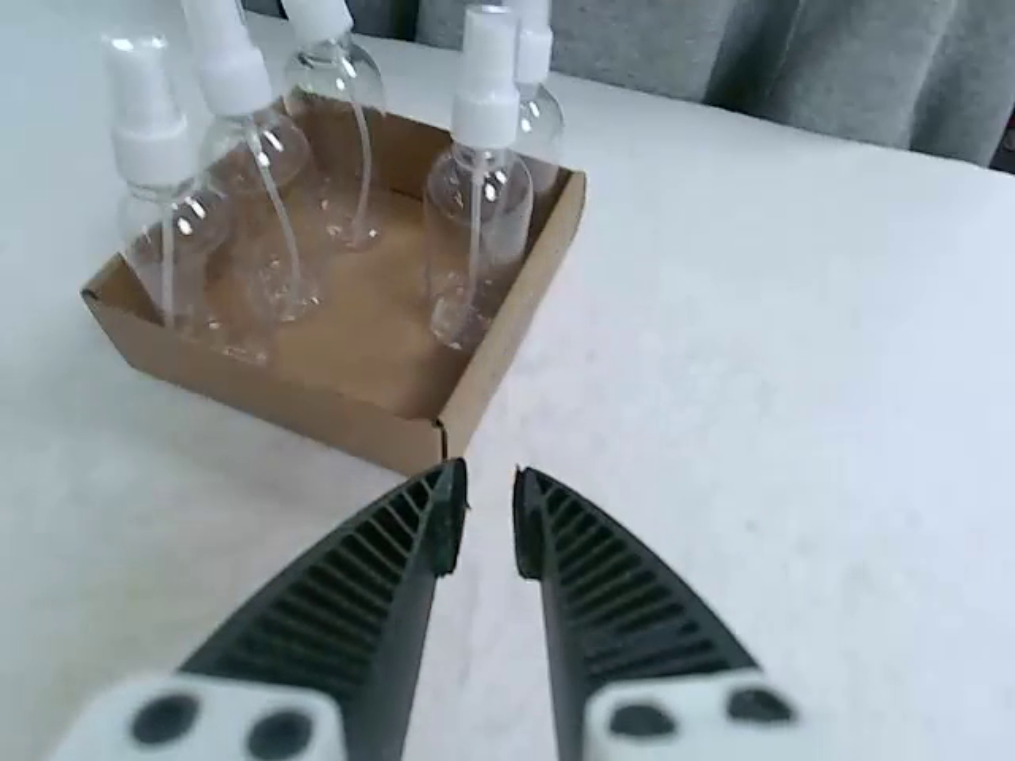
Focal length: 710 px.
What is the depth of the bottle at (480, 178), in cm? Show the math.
True size: about 3.9 cm
Endpoints: (427, 178), (530, 178)
Size in the image = 530 - 427 = 103 px
Distance = focal length * true size / size in the image = 710 * 3.9 / 103 = 26.9 cm
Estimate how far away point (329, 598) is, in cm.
9.6
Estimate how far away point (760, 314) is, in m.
0.367
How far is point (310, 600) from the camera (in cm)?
9.5
